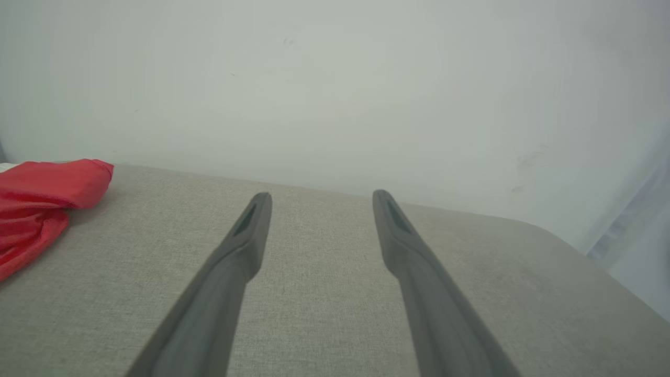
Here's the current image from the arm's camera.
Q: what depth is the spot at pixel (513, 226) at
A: about 55.7 cm
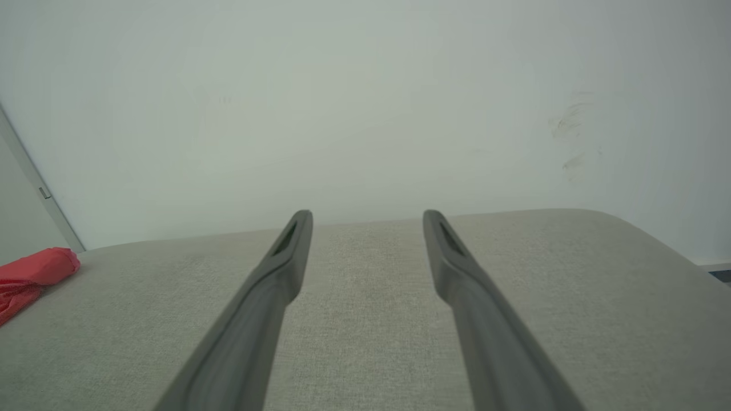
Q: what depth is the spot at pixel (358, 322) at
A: about 28.9 cm
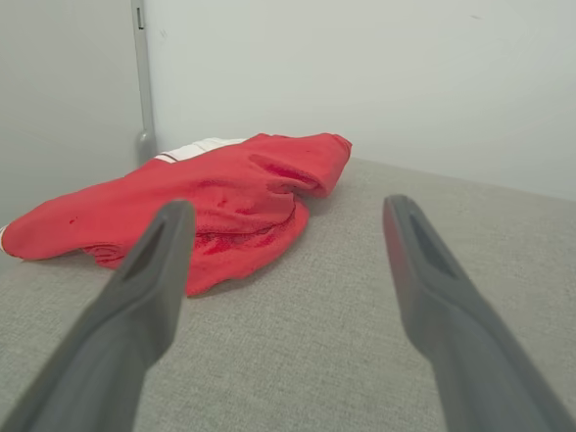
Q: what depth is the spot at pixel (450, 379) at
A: about 7.1 cm
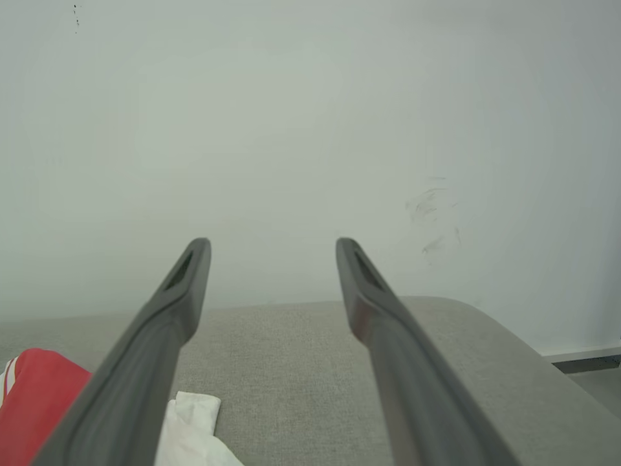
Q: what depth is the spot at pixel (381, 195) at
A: about 66.1 cm
